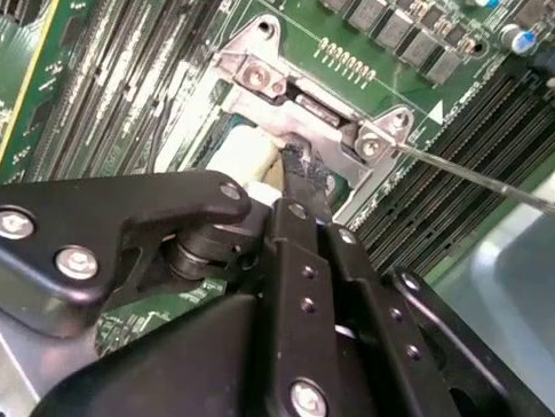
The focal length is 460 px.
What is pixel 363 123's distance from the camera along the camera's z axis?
15.6 centimetres

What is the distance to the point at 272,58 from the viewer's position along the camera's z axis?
5.74 inches

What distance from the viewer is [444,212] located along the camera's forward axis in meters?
0.179

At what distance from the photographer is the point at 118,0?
0.136m

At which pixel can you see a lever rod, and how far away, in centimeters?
(489, 183), 11.9 centimeters

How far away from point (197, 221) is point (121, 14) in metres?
0.078

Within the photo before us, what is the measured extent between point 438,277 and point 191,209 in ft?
0.442

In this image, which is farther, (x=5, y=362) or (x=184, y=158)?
(x=184, y=158)

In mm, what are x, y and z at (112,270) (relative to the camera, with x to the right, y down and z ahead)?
(-26, 10, 71)

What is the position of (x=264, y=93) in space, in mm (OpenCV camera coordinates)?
(-4, -38, 152)

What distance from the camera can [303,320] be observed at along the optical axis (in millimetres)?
78

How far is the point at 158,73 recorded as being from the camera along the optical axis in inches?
5.82

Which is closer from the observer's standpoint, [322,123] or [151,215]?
[151,215]

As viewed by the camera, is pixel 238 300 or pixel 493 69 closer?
pixel 238 300

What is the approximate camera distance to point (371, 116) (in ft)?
0.524

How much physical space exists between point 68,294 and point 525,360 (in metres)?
0.147

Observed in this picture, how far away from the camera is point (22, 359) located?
0.063 metres
